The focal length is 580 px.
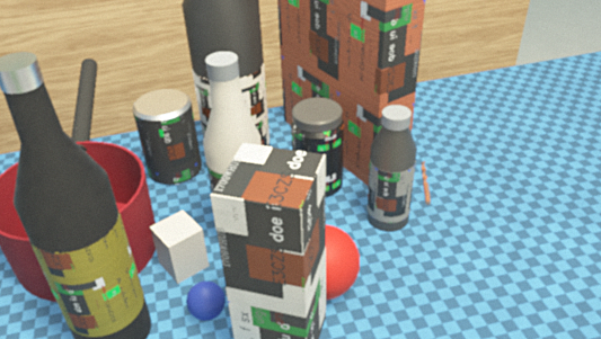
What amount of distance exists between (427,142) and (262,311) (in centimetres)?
42.7

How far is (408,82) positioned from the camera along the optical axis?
677mm

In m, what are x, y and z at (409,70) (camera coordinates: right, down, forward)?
(0.125, -0.113, 0.667)

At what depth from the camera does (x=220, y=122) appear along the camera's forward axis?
22.45 inches

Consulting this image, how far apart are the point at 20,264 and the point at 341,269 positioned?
1.076 feet

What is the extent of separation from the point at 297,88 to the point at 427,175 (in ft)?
0.710

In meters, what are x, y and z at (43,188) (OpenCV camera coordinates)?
(-0.195, 0.015, 0.433)

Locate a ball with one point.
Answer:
(205, 301)

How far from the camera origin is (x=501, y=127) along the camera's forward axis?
0.852 m

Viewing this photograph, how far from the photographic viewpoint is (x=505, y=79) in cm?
96.5

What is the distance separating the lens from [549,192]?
0.734 meters

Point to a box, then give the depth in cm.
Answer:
(274,252), 44.6 cm

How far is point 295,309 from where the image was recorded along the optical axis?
48.1 cm

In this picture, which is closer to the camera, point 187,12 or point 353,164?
point 187,12

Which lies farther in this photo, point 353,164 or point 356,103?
point 353,164

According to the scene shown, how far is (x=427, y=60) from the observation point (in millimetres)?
1309

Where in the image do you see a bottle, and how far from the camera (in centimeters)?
(72, 221), 44.6 centimeters

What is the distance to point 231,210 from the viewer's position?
0.431 meters

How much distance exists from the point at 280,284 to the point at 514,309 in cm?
26.9
